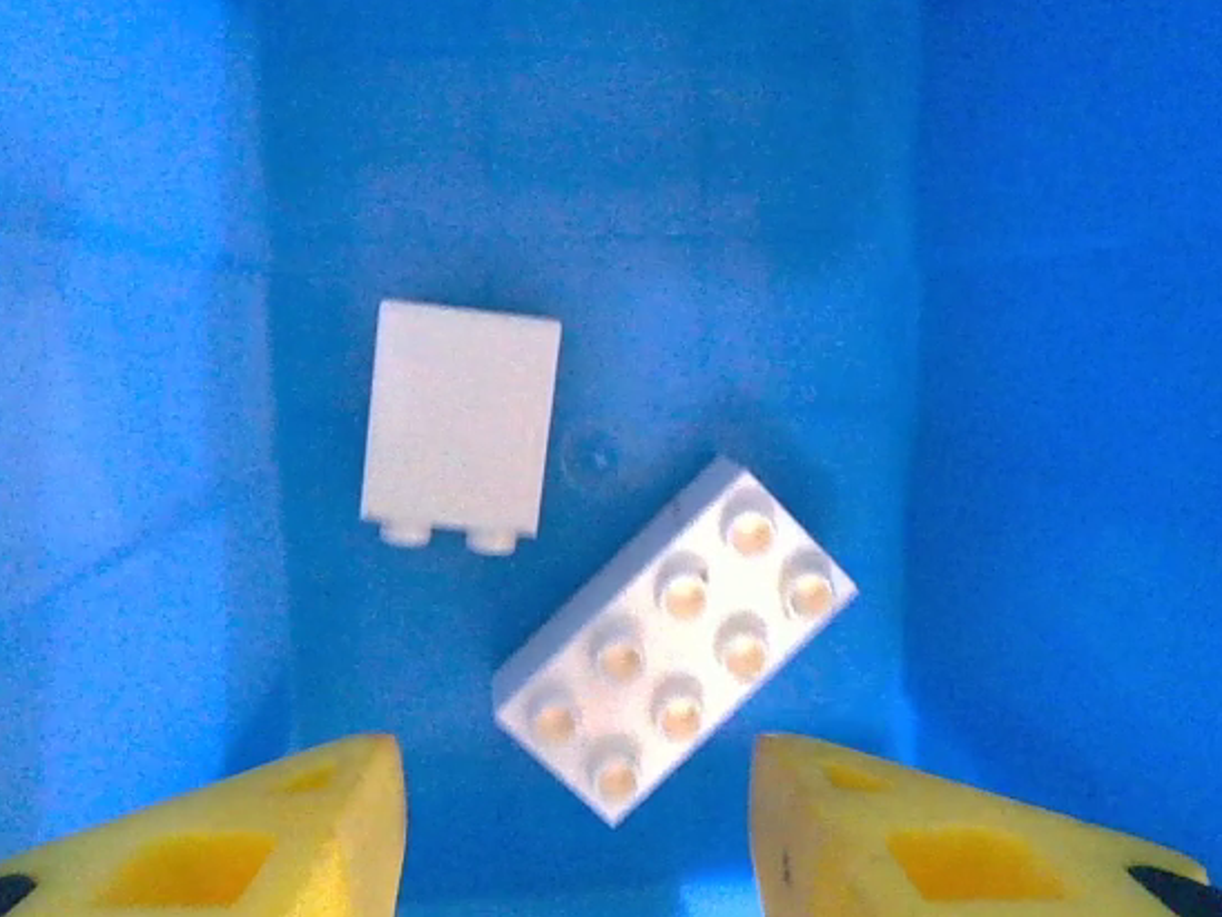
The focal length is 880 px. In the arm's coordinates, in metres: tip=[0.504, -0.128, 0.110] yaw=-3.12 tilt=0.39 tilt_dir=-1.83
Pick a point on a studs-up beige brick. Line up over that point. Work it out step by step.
Studs-up beige brick: pixel (679, 639)
Spot straight below the gripper: (526, 595)
Offset right in the picture ≈ 0.026 m
Offset up in the picture ≈ -0.004 m
Picture right, in the arm's axes = (cos(yaw), sin(yaw)) = (cos(-3.12), sin(-3.12)) = (-1.000, -0.022)
Picture up, in the arm's axes = (-sin(yaw), cos(yaw)) = (0.022, -1.000)
Move = offset right * picture right + offset up * picture up = 0.026 * (-1.000, -0.022) + (-0.004) * (0.022, -1.000) = (-0.026, 0.003) m
Target = tip + move = (0.504, -0.128) + (-0.026, 0.003) = (0.478, -0.125) m
Length of the move = sqrt((-0.026)^2 + 0.003^2) = 0.026 m
Lined up before moving (within 0.02 m)? 0.026 >= 0.02, so no
